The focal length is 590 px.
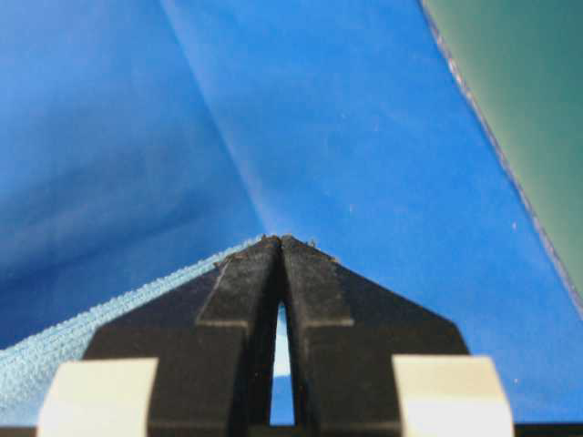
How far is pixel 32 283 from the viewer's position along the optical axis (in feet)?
0.954

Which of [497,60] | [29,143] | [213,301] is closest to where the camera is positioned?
[213,301]

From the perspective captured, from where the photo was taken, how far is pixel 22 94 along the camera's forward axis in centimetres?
31.3

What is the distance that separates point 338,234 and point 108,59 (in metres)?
0.161

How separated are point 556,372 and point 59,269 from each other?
28.2cm

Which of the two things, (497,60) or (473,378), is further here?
(497,60)

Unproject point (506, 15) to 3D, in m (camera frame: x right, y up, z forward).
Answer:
(0.148, 0.143, 0.401)

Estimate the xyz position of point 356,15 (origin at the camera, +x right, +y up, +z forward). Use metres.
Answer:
(0.043, 0.134, 0.373)

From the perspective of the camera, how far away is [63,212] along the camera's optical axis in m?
0.303

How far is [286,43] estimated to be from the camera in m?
0.357

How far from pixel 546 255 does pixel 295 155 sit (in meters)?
0.166

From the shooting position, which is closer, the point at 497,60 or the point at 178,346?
the point at 178,346

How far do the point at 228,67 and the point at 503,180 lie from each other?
182 mm

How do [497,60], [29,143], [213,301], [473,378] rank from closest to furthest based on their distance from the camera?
1. [473,378]
2. [213,301]
3. [29,143]
4. [497,60]

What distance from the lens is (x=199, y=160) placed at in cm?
32.7

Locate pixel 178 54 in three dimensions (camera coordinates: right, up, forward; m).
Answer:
(-0.062, 0.099, 0.340)

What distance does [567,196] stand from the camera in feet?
1.235

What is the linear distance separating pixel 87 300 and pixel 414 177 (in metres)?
0.197

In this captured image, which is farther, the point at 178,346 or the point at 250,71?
the point at 250,71

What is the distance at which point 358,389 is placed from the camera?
7.3cm

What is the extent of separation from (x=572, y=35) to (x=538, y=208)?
0.134 metres

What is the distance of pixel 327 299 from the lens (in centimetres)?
9.8

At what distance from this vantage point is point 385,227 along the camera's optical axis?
1.127 feet
